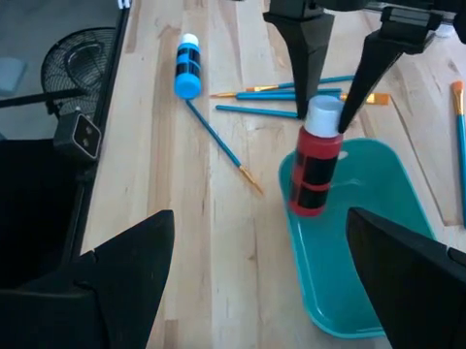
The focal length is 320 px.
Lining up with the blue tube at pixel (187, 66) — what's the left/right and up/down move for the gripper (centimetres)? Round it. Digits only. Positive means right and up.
(-8, 4)
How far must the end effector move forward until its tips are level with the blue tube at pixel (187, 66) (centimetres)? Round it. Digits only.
33
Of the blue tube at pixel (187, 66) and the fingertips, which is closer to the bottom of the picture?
the fingertips
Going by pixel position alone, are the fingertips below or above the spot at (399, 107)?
below
